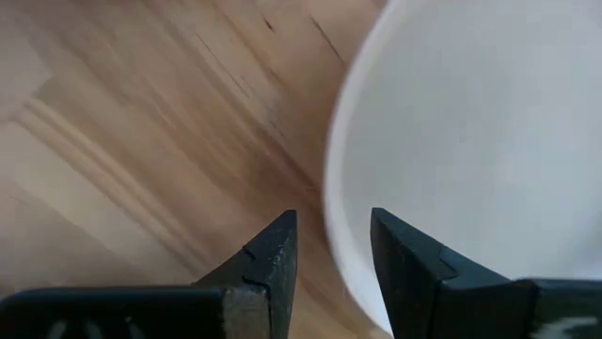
pre-approach fingertip alignment for the pale beige plate at (470, 141) (centimetres; use signs: + is right and down) = (+6, -2)
the pale beige plate at (470, 141) forward separation from the gripper tips along the gripper's pointing direction (centimetres) = 3
